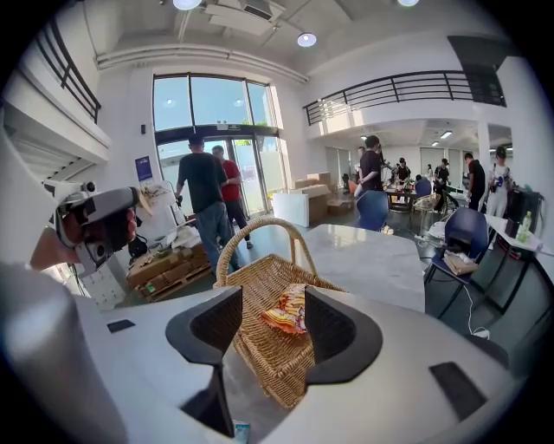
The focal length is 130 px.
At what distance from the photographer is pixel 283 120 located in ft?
11.348

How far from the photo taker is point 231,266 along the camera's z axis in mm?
1816

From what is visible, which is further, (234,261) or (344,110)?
(344,110)

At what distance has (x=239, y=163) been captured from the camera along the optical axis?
10.789ft

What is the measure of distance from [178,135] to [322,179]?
3743 mm

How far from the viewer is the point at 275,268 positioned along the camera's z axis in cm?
29.3

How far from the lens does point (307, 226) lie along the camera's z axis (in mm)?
2764

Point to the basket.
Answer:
(268,347)

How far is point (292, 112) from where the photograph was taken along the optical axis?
3558 mm

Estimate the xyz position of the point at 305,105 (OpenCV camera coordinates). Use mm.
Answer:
(1102, -4207, 3679)

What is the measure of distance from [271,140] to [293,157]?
858mm

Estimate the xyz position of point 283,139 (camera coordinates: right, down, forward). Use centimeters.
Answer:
(26.0, -260.8, 365.2)

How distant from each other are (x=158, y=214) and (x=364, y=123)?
5.371m

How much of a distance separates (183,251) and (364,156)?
3.068 m

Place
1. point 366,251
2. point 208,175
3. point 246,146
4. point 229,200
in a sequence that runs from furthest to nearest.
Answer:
point 246,146
point 229,200
point 208,175
point 366,251

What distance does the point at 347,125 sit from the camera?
9.927 ft

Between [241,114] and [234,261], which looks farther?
[241,114]

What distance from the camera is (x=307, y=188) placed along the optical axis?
105.42 inches

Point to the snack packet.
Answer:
[288,310]
